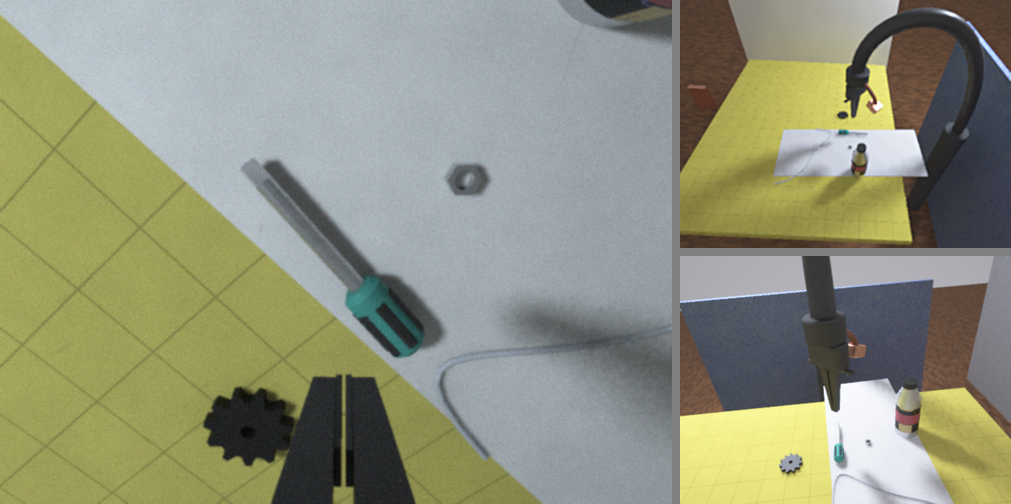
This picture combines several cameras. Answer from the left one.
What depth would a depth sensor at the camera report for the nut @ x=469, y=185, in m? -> 0.183 m
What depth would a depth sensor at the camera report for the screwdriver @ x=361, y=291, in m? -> 0.186 m
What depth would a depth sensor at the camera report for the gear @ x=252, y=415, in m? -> 0.224 m
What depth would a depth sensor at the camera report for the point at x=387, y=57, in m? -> 0.169 m
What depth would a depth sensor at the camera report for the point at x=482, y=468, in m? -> 0.245 m
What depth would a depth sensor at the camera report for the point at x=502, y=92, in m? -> 0.173 m
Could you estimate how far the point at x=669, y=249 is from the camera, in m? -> 0.196 m
